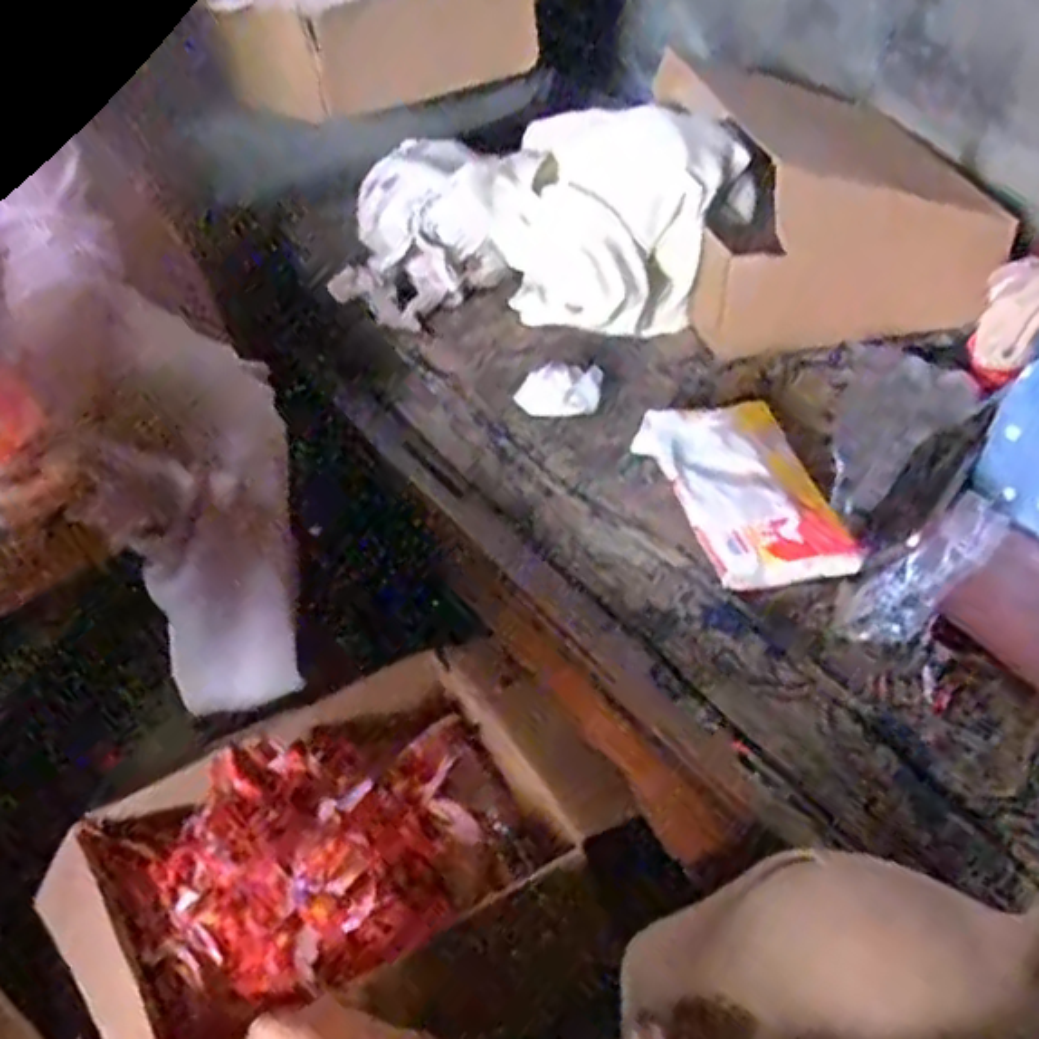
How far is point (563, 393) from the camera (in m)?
0.843
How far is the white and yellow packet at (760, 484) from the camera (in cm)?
73.9
